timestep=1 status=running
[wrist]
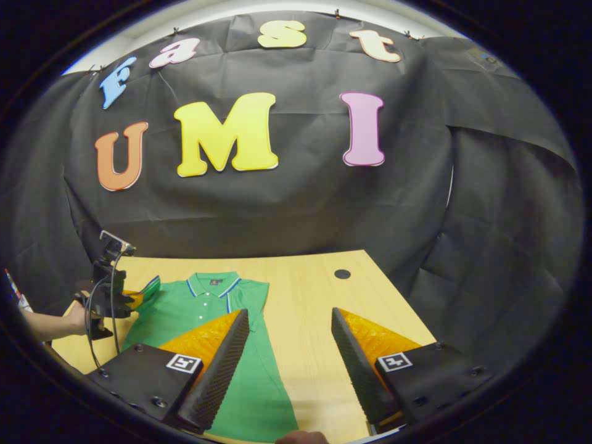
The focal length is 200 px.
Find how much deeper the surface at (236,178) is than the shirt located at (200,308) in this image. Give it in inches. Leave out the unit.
6.6
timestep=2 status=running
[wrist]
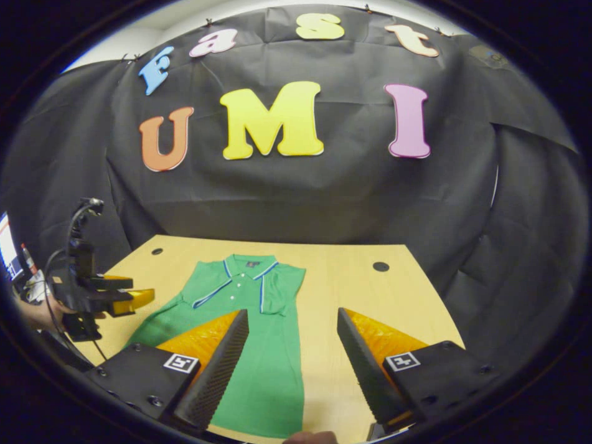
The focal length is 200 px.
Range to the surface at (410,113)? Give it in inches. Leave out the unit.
19.2
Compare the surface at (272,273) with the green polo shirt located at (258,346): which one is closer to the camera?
green polo shirt located at (258,346)
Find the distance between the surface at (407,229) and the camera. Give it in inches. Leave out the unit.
26.0
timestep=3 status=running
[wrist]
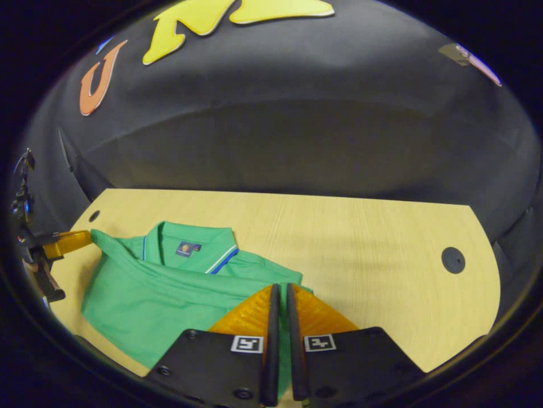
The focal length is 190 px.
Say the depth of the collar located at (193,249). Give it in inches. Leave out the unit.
9.5
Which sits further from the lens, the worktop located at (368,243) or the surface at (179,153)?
surface at (179,153)
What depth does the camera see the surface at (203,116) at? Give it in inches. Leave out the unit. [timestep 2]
23.2
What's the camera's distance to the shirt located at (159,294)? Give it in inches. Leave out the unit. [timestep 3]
6.9
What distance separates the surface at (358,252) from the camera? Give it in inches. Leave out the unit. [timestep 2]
25.7
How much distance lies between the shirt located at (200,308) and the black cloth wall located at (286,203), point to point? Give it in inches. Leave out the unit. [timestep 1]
17.8
